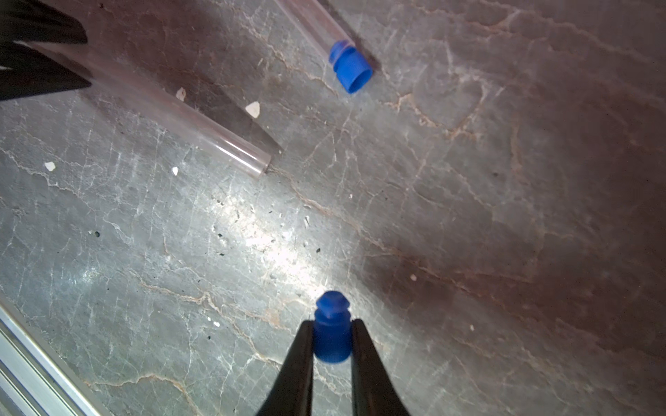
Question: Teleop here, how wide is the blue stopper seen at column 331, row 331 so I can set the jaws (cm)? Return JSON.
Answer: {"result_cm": 1.4}

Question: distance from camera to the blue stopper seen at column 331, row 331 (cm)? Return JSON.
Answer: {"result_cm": 8.6}

